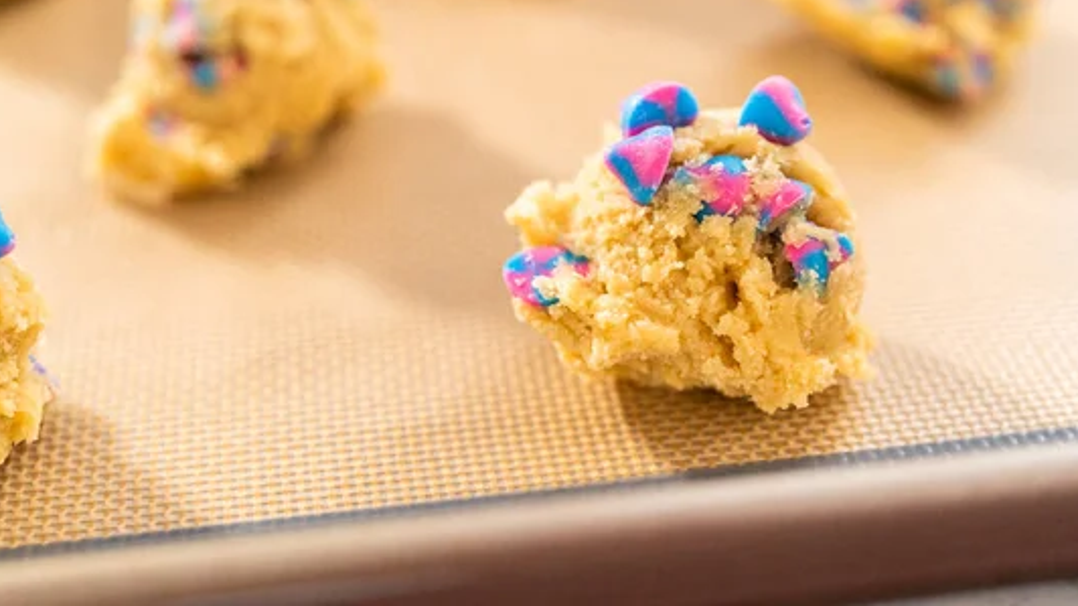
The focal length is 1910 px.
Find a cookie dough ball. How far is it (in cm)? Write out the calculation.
Pixel: (700, 252)
Opposite edges: (509, 219), (862, 280)
Span in pixels = sqrt((862 - 509)^2 + (280 - 219)^2) = 358 px
Real span: about 4.2 cm
Distance from the camera = focal length * real span / span in pixels = 1910 * 4.2 / 358 = 22.4 cm
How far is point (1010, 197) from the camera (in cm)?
27.0
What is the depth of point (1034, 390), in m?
0.235
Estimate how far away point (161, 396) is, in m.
0.238
